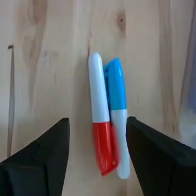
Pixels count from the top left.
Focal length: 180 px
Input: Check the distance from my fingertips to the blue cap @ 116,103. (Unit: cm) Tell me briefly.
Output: Roughly 2.7 centimeters.
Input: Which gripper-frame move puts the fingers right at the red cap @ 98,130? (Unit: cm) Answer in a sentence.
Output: 0.0 centimeters to the left, 1.0 centimeters down and 1.4 centimeters forward to get there.
